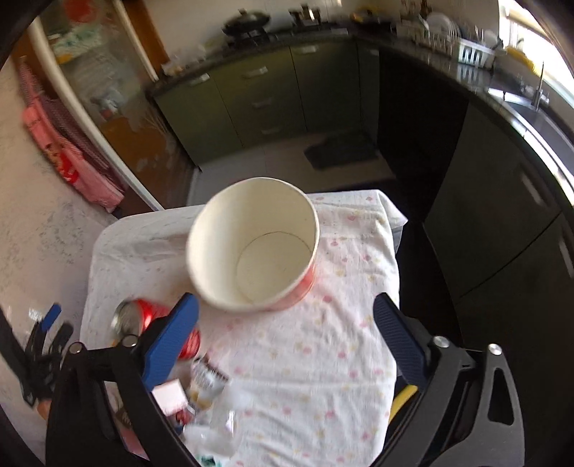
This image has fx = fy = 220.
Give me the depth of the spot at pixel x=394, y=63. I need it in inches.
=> 25.1in.
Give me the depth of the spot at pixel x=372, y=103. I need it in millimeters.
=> 1042mm.
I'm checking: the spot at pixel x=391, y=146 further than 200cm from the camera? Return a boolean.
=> False
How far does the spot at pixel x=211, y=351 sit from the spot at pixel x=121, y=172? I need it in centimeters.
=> 94.4cm.
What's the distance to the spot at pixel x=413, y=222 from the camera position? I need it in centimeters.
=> 97.5cm.
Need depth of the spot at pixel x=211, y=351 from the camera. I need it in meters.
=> 0.243m.
